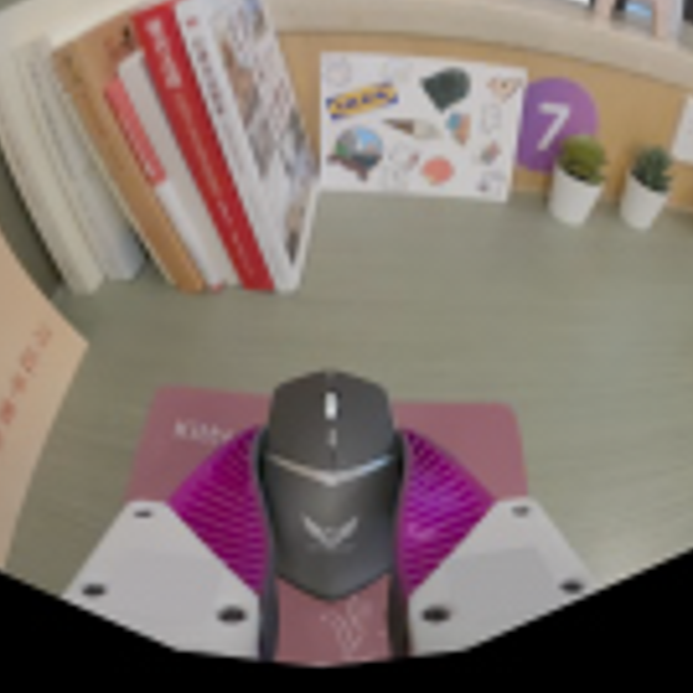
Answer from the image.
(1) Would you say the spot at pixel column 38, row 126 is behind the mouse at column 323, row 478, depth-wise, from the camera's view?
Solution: Yes
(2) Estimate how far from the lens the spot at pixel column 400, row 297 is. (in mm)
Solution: 383 mm
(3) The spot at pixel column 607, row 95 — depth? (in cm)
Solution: 37.7 cm
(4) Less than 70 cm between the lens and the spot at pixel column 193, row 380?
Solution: Yes
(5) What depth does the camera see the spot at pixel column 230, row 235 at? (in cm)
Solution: 33.5 cm
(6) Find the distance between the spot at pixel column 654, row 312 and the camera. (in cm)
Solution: 37.3 cm
